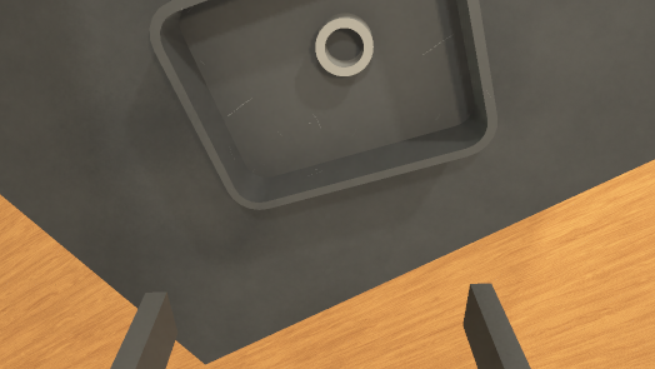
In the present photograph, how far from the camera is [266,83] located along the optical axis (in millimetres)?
413

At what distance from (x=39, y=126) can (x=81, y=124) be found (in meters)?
0.04

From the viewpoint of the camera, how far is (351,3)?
14.74 inches

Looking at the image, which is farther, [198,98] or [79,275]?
[79,275]

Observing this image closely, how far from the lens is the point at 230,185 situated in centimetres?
41.6

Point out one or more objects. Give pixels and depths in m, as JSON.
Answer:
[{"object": "tray", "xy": [316, 113], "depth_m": 0.426}]

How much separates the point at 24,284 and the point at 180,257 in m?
1.57

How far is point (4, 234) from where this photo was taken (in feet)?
5.26

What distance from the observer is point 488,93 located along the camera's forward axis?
361 millimetres

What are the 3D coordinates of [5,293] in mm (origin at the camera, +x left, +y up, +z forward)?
(1232, -416, 1756)

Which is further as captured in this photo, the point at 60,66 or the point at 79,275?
the point at 79,275

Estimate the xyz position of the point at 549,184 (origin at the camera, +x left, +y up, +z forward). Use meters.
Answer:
(-0.221, 0.000, 0.458)

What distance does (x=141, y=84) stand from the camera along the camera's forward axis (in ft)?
1.38

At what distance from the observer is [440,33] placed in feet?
1.26

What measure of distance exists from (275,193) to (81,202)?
0.22 meters

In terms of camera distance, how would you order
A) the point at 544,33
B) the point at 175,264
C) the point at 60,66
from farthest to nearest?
the point at 175,264, the point at 60,66, the point at 544,33

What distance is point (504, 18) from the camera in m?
0.38

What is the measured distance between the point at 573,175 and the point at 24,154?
0.55 metres
